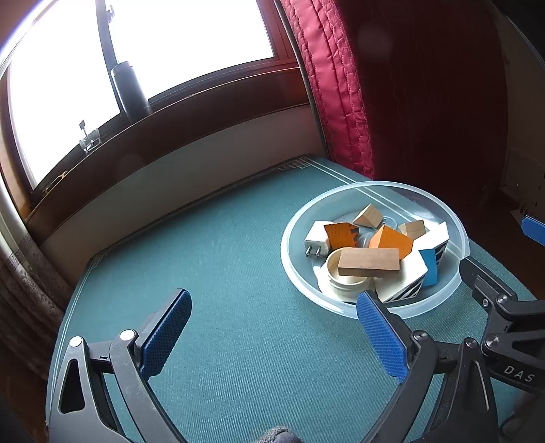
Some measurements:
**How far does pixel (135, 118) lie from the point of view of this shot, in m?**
0.399m or so.

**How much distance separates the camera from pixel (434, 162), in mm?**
Approximately 361mm.

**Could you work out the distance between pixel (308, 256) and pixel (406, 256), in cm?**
I'd say 11.5cm.

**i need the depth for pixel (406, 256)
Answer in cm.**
Roughly 17.2cm from the viewpoint.

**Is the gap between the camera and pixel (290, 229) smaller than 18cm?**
No

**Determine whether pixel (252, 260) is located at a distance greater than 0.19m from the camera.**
Yes

